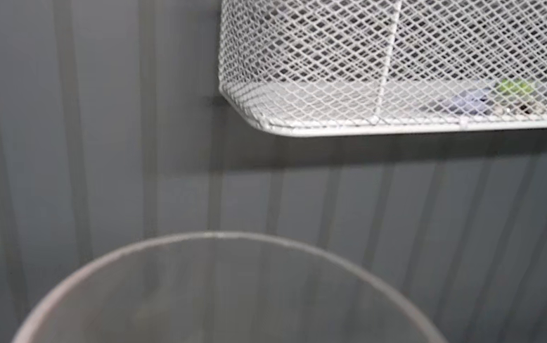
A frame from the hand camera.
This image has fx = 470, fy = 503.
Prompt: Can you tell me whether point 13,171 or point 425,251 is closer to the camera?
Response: Point 13,171.

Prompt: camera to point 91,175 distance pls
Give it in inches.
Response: 14.2 inches.

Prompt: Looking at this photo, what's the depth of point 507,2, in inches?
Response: 12.2 inches.

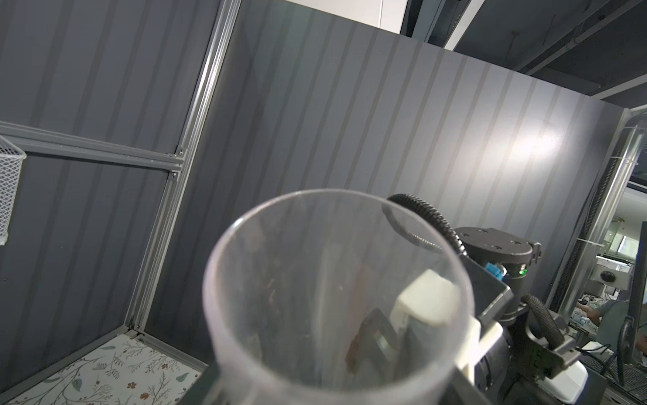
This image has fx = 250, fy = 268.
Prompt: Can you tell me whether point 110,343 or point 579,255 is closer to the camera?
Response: Point 579,255.

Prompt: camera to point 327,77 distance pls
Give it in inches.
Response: 25.3 inches.

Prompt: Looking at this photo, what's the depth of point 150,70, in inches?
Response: 21.3 inches.

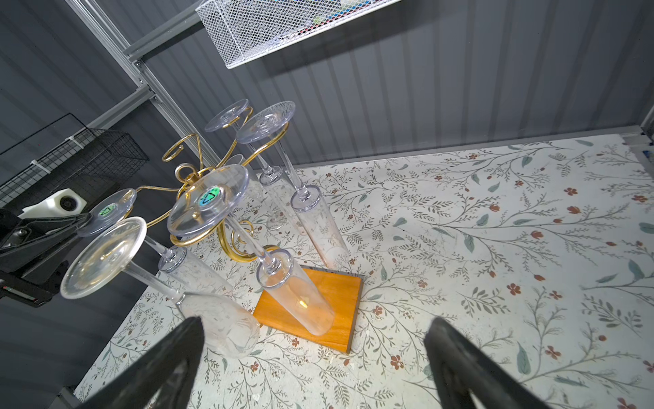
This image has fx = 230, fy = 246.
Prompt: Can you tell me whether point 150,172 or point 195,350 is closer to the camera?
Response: Point 195,350.

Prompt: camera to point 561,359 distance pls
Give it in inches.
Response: 11.3 inches.

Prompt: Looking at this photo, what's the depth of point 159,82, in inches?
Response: 30.0 inches.

